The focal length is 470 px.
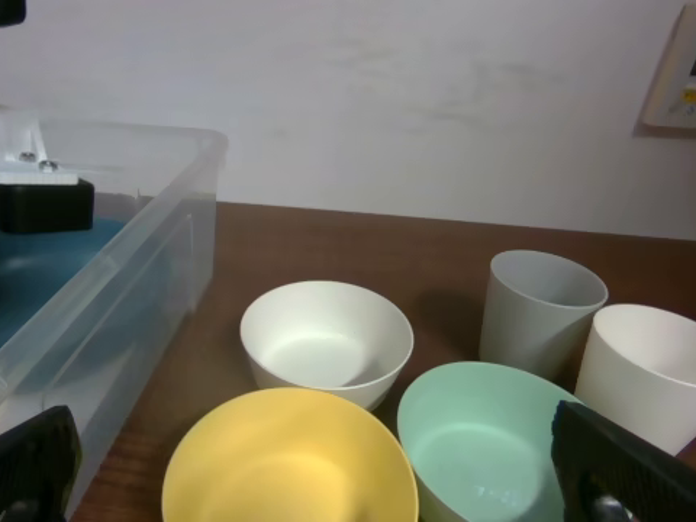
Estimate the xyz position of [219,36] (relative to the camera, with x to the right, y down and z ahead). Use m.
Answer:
(-0.146, -0.256, 0.522)

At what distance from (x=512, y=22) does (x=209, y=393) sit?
482 mm

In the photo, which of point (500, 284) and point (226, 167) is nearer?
point (500, 284)

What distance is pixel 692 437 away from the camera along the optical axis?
280mm

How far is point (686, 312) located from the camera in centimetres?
48.7

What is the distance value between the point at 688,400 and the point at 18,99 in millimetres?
718

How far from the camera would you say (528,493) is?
0.283 m

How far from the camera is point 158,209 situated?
27.6 centimetres

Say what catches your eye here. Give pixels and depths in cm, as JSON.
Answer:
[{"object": "yellow bowl", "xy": [287, 457], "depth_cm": 27.7}]

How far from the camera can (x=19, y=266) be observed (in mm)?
409

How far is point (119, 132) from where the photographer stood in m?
0.425

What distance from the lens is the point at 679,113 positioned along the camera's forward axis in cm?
55.4

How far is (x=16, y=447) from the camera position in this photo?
72 mm

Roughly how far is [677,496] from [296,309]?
31.4 centimetres

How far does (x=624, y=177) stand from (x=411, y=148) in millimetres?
260

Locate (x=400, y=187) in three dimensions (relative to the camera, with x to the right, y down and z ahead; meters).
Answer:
(0.066, -0.093, 0.607)

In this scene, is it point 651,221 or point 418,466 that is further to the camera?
point 651,221

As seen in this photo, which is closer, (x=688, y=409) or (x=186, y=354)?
(x=688, y=409)
